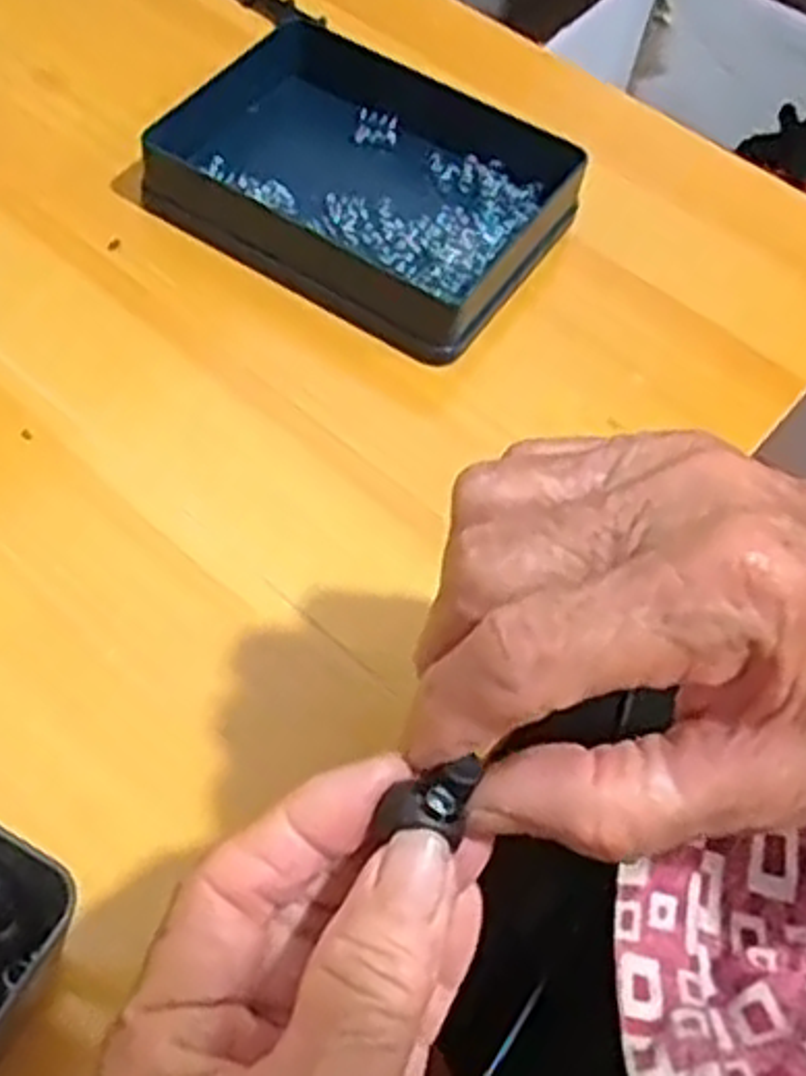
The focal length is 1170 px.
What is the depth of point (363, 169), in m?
0.452
